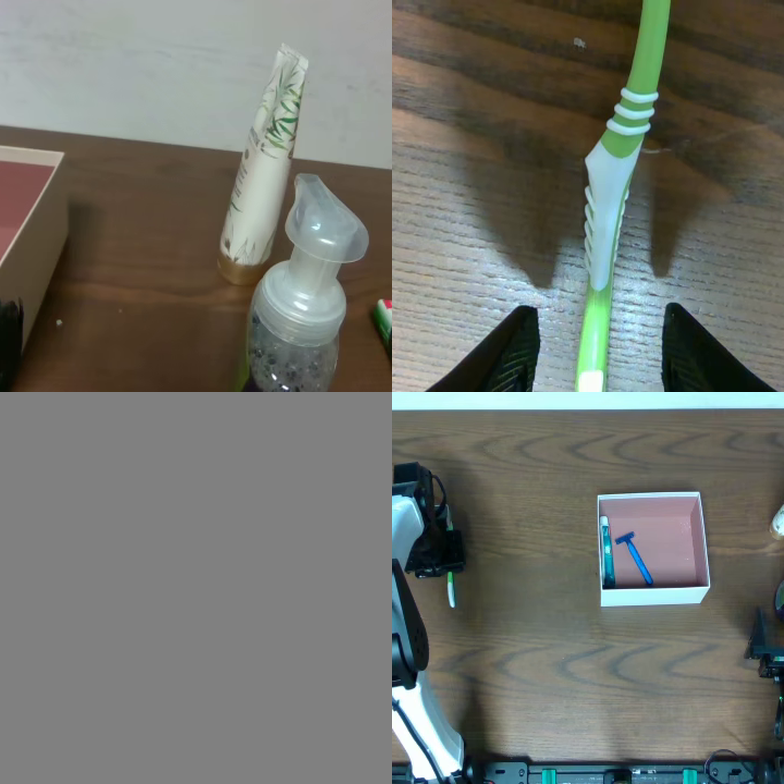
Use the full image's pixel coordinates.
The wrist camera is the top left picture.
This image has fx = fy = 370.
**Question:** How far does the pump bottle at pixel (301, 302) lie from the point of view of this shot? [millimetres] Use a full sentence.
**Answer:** The pump bottle at pixel (301, 302) has a depth from the camera of 164 millimetres.

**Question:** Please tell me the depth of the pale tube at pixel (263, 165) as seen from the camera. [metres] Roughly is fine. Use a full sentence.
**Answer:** In camera coordinates, the pale tube at pixel (263, 165) has a depth of 0.29 metres.

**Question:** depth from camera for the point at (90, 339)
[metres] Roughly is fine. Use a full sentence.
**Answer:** The range from the camera to the point at (90, 339) is 0.28 metres.

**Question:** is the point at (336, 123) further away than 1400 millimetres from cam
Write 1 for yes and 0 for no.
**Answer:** 0

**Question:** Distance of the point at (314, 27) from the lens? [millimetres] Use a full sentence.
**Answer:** The z-distance from the camera to the point at (314, 27) is 529 millimetres.

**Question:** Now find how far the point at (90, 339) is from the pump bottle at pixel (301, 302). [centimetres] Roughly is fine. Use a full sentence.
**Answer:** The distance separating the pump bottle at pixel (301, 302) and the point at (90, 339) is roughly 18 centimetres.

